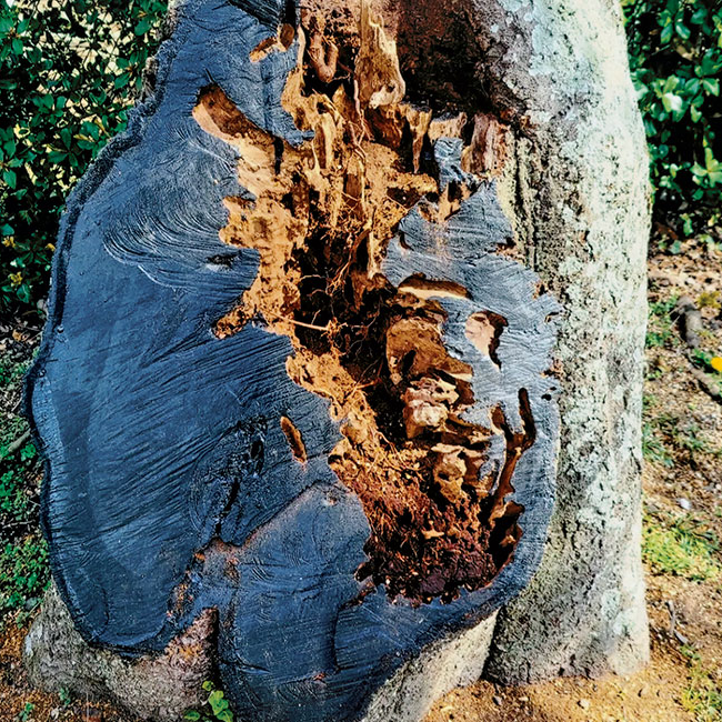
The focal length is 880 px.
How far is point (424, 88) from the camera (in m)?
0.811
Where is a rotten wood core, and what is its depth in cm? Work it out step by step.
Location: (367, 312)
Opposite edges: (304, 19), (451, 597)
Apparent size = √((451 − 304)² + (597 − 19)²) = 596 px
Actual size ≈ 52.4 cm
Depth = focal length × actual size / apparent size = 880 × 52.4 / 596 = 77.4 cm
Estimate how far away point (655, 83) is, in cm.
151.0
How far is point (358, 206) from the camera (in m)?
0.792
